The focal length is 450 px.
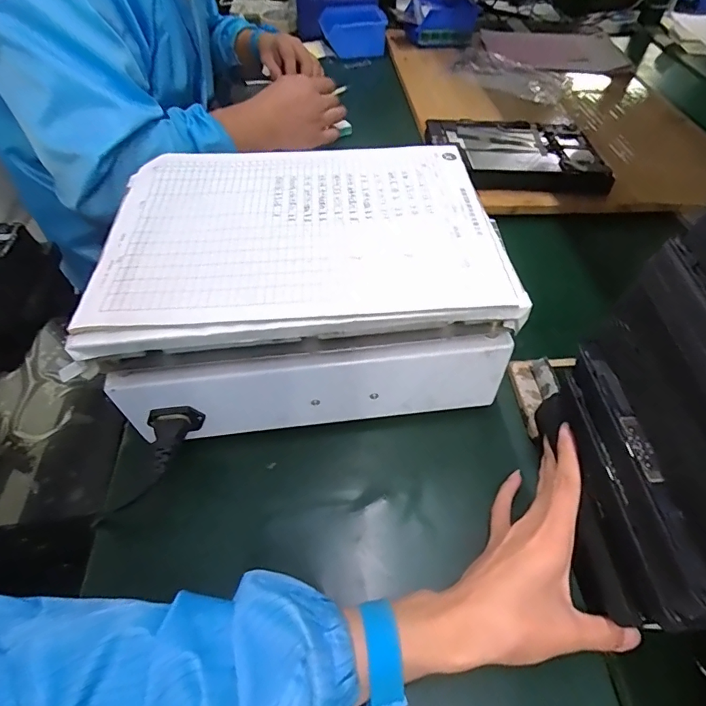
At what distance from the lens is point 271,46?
0.777 meters

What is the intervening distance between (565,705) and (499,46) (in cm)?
125.1

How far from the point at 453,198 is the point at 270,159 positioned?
0.174 metres

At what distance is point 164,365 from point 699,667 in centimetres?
40.3

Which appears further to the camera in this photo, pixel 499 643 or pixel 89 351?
pixel 89 351

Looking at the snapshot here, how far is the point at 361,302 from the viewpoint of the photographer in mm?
296

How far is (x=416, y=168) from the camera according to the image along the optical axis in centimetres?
39.3

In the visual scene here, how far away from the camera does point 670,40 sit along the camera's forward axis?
3.515ft

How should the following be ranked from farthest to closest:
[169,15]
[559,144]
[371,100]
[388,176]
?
[371,100] → [559,144] → [169,15] → [388,176]

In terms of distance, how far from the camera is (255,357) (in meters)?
0.314

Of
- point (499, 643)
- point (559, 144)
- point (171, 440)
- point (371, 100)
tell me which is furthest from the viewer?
point (371, 100)

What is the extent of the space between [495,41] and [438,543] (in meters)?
1.160

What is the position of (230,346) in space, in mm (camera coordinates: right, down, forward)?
(-81, -4, 300)

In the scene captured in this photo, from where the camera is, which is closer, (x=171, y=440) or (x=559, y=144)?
(x=171, y=440)

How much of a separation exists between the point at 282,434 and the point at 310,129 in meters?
0.449

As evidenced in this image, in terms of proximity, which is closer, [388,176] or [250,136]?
[388,176]

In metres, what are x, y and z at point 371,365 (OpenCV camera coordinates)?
(0.014, 0.009, 0.334)

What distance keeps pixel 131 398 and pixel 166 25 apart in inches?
18.84

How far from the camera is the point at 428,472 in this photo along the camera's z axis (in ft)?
1.354

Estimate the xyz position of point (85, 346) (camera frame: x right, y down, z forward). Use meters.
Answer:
(-0.168, -0.004, 0.289)

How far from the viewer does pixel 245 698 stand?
231 millimetres

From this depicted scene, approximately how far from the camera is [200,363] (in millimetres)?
316

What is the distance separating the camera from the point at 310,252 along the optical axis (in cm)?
33.0
